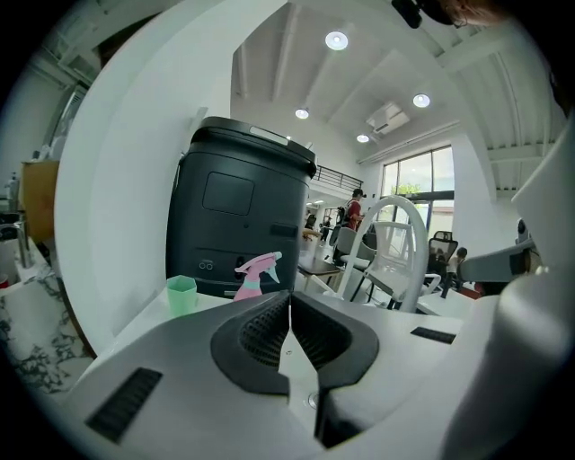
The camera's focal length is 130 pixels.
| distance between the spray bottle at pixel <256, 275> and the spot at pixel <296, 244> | 0.33 m |
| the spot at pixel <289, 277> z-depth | 0.57 m |
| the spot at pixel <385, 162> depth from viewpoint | 5.23 m |
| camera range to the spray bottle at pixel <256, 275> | 0.25 m |
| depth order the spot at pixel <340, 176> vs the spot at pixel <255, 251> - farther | the spot at pixel <340, 176> |
